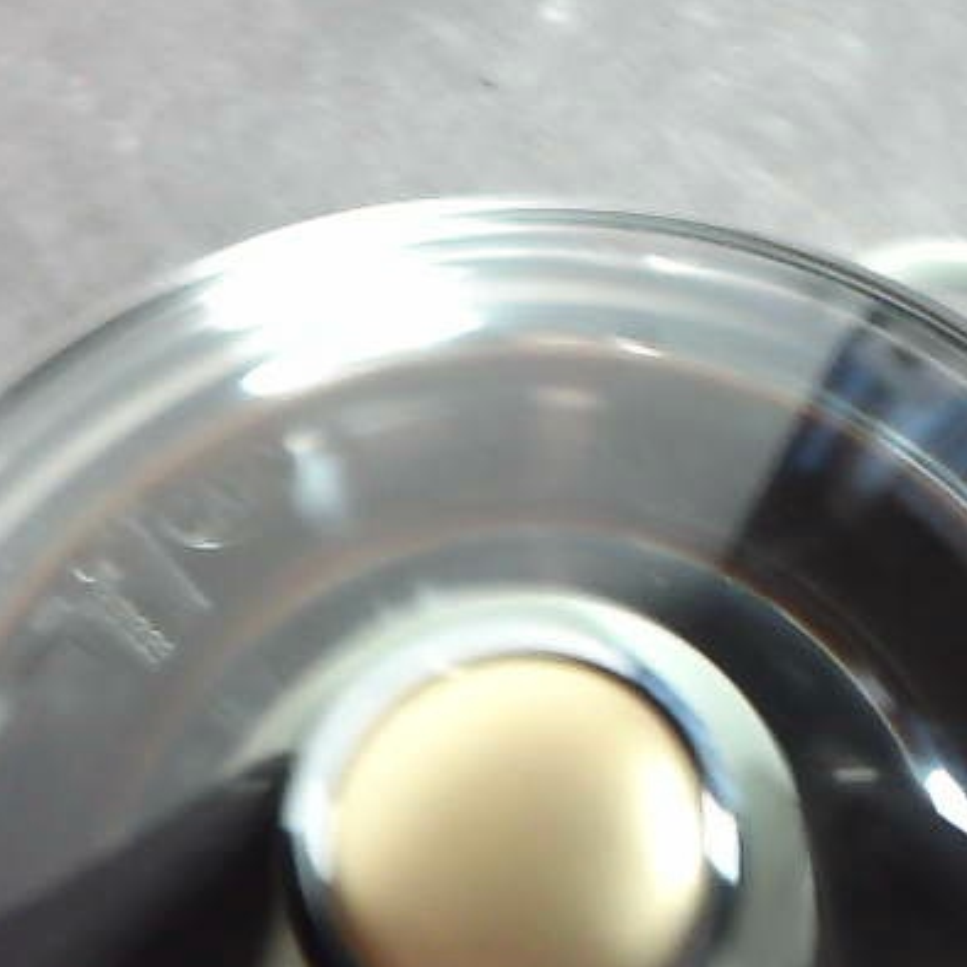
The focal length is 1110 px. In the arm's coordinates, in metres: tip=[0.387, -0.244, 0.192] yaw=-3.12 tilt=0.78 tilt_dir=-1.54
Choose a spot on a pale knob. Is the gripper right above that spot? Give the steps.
Pale knob: pixel (516, 855)
Going straight down, the gripper lands at: (555, 783)
Gap right in the image ≈ -0.003 m
Gap up in the image ≈ -0.011 m
Image right, in the arm's axes = (cos(yaw), sin(yaw)) = (cos(-3.12), sin(-3.12)) = (-1.000, -0.022)
Image up, in the arm's axes = (-sin(yaw), cos(yaw)) = (0.022, -1.000)
Move = gap right · image right + gap up · image up = -0.003 · (-1.000, -0.022) + (-0.011) · (0.022, -1.000) = (0.003, 0.011) m
Goal = tip + move = (0.387, -0.244) + (0.003, 0.011) = (0.390, -0.233) m
Length of the move = √(0.003² + 0.011²) = 0.011 m
Lined up (within 0.02 m)? 0.011 < 0.02, so yes
